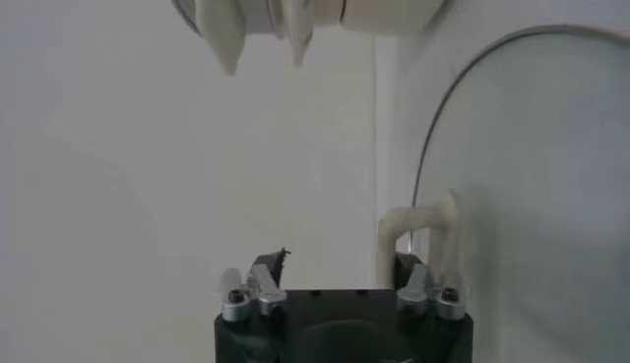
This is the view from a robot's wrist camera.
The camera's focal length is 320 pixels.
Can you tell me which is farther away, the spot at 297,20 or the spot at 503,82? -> the spot at 297,20
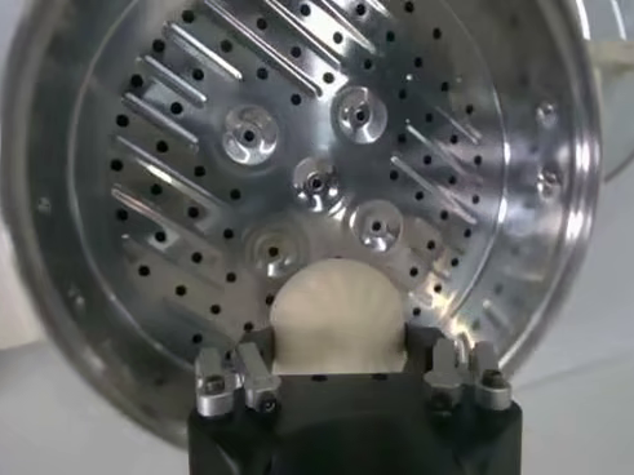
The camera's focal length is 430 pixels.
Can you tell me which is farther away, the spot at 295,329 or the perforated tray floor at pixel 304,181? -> the perforated tray floor at pixel 304,181
